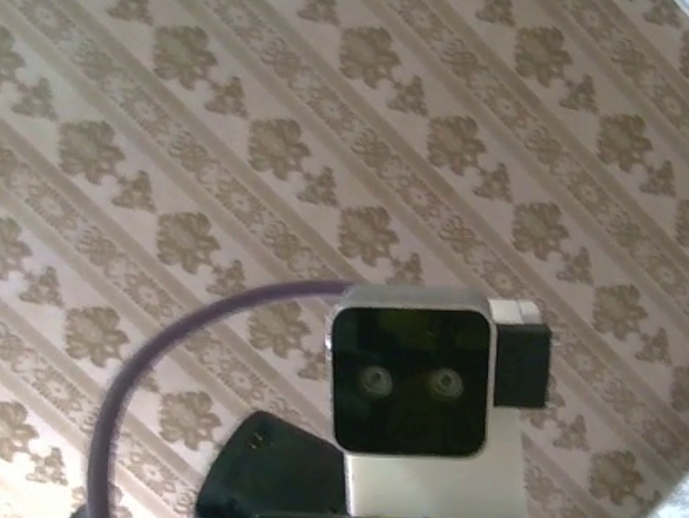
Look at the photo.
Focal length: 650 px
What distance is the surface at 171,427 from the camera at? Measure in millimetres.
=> 722
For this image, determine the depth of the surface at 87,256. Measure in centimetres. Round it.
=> 72
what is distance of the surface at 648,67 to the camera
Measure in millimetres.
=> 727
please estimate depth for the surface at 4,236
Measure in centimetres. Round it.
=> 72
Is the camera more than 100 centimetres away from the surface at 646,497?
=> no
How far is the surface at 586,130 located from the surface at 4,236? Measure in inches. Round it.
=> 25
